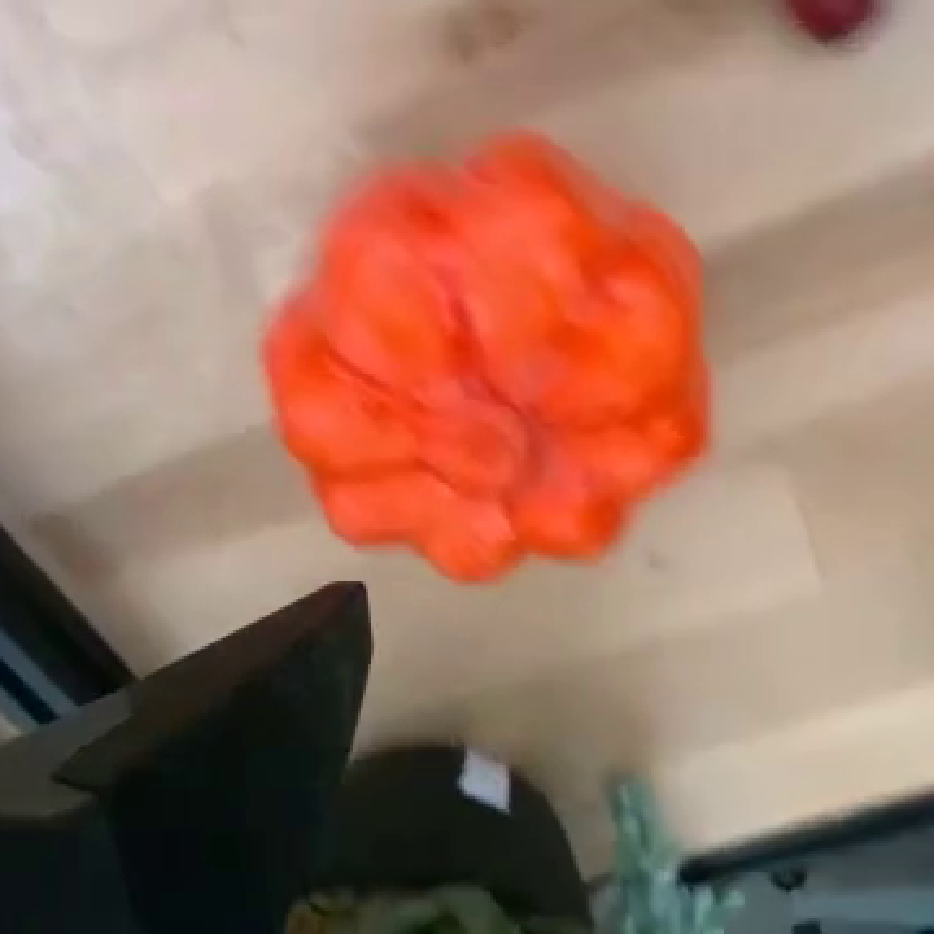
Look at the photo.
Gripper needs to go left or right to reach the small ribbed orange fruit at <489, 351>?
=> Left, that's it.
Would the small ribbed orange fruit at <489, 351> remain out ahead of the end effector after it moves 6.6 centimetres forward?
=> No
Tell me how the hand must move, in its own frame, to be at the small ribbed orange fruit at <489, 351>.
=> It's 2.5 centimetres to the left, 3.0 centimetres up and 2.7 centimetres forward.
